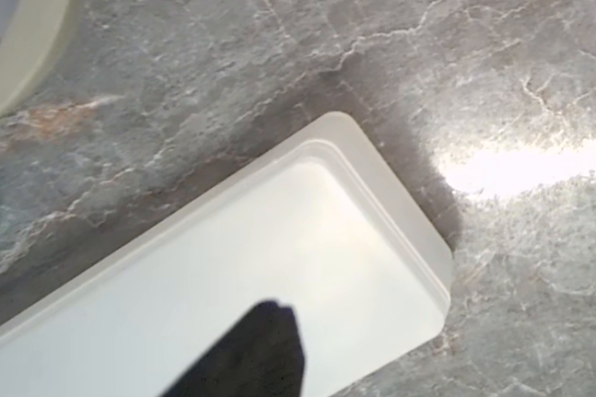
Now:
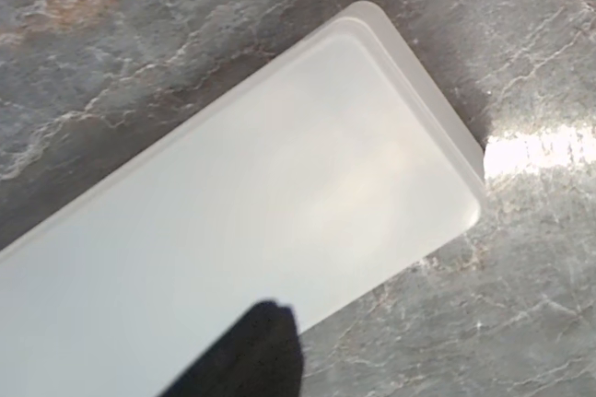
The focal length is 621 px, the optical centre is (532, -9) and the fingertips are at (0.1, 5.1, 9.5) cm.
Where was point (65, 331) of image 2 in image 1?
out of view
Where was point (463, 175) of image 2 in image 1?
[427, 284]
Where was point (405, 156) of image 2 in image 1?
[370, 265]
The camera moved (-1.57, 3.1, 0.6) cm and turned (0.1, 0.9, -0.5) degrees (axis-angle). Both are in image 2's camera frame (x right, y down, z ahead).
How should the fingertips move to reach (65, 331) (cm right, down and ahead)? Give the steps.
Match in image 1: out of view, so can't triangulate
Depth: about 18.5 cm
Right of the camera: about -14.0 cm
Down from the camera: about 9.5 cm
Offset = (right, down, depth) - fingertips = (-14.0, 9.5, 18.5) - (0.1, 5.1, 9.5) = (-14.1, 4.4, 9.0) cm
Would the fingertips close on that exact spot? no
